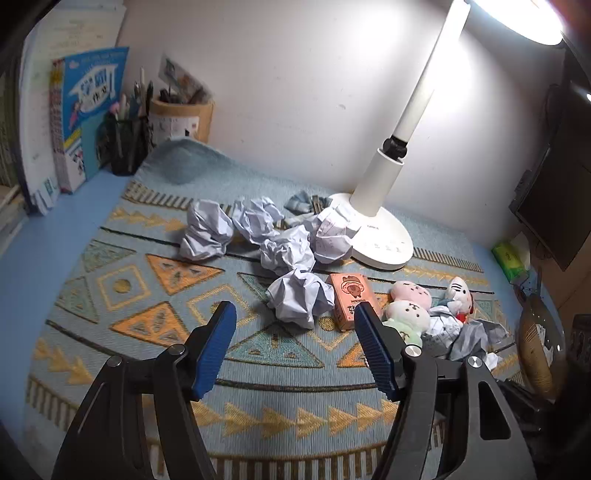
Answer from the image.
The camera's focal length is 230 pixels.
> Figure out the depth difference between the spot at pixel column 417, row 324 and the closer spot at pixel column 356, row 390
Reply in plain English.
0.031m farther.
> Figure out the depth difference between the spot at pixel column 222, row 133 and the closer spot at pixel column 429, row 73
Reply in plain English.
0.125m farther.
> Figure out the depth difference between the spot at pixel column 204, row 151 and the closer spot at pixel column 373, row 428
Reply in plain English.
0.135m farther.
